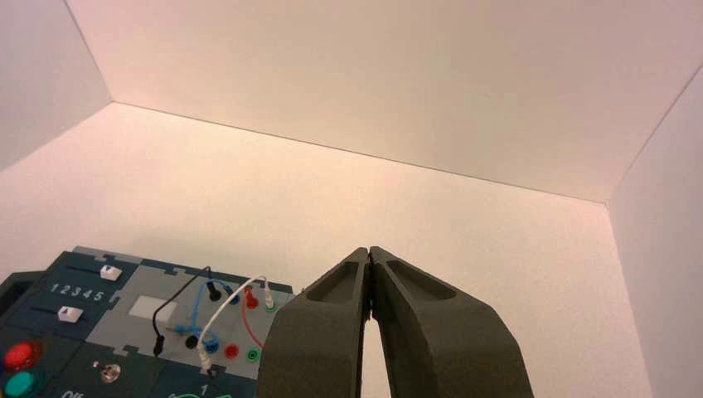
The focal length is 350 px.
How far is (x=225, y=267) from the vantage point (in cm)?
54.2

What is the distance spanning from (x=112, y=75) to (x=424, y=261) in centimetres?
81.9

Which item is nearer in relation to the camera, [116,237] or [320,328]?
[320,328]

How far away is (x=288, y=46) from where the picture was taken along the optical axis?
2.081ft

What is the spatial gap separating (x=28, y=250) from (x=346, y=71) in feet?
1.97

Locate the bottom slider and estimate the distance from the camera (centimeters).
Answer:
(70, 313), 38.3 centimeters

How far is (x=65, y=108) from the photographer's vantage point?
773mm

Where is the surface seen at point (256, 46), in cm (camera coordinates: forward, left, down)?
(65.4, 17.3, -28.0)

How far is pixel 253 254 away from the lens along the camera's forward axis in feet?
1.83

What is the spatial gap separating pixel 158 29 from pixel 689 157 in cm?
90.0

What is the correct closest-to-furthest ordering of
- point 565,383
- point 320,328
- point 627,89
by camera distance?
point 320,328 < point 565,383 < point 627,89

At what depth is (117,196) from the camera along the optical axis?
64.8cm

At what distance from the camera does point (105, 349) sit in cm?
37.0

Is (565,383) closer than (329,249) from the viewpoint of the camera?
Yes

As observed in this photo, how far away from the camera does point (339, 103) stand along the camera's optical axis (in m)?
0.68

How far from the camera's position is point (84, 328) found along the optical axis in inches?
15.14

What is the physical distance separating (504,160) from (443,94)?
6.71 inches

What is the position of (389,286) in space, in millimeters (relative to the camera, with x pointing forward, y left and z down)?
(102, -11, 26)

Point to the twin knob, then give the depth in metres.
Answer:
(110, 272), 0.418 metres
